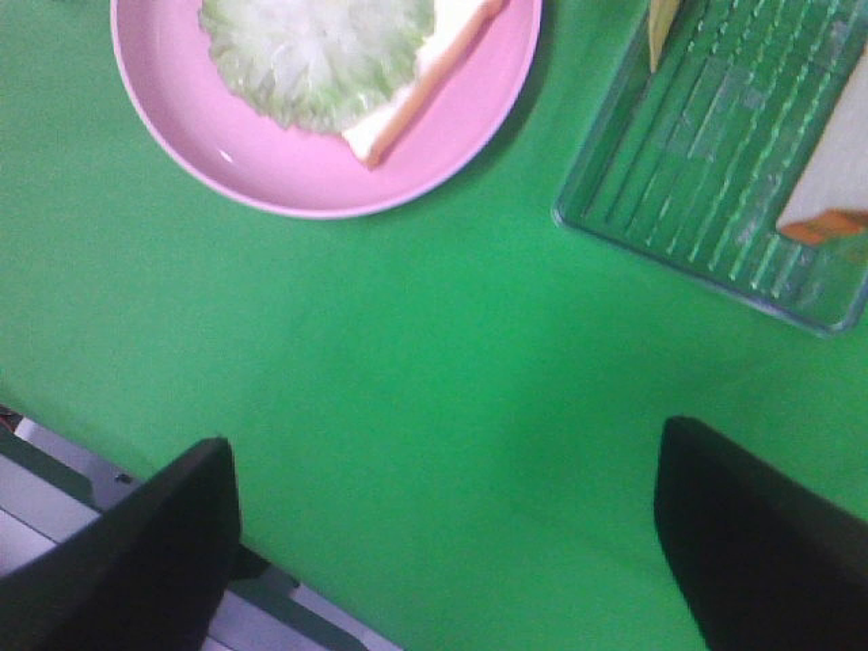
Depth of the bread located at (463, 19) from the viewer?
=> 32 centimetres
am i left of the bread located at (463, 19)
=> yes
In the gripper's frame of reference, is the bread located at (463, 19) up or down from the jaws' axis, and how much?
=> up 8 centimetres
